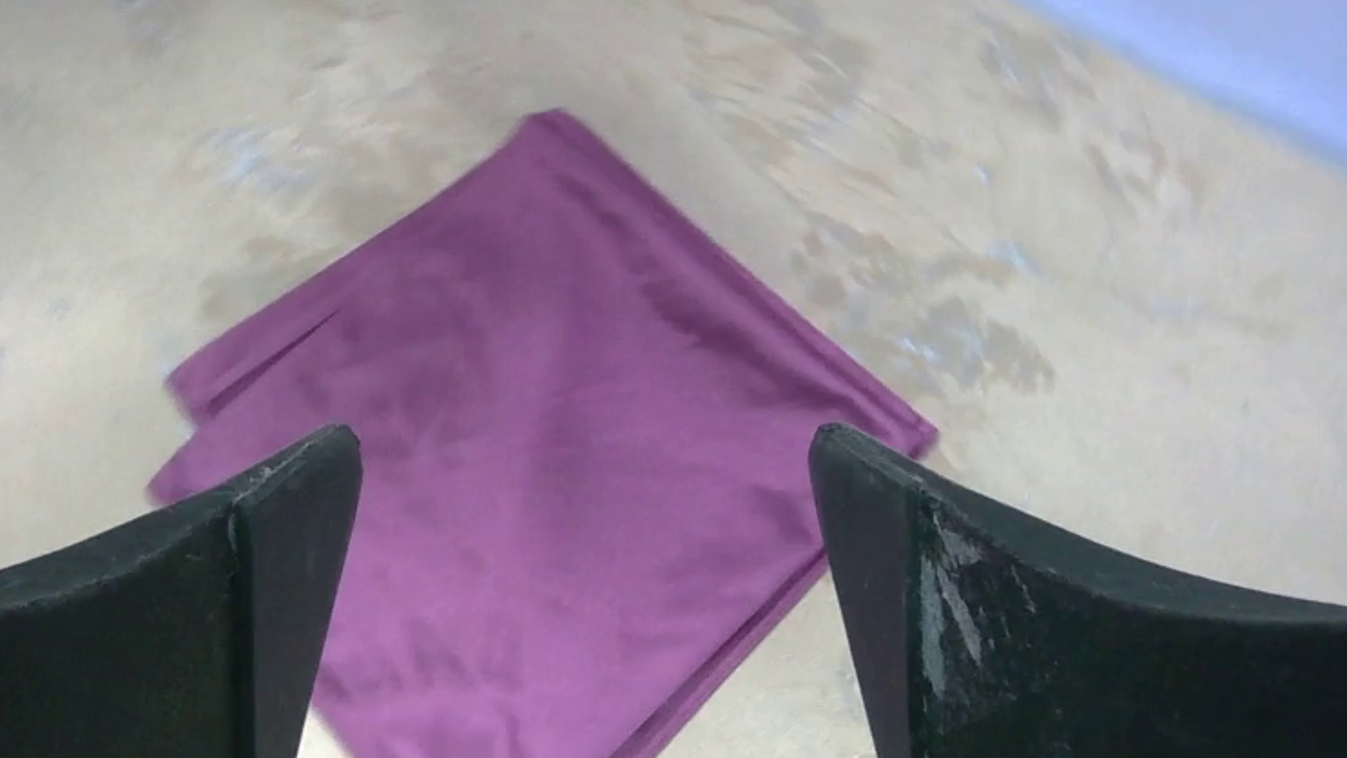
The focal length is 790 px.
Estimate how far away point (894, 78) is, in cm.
41.1
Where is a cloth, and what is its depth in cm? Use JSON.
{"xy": [581, 385], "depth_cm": 35.7}
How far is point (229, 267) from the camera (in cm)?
39.2
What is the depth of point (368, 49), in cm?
44.0
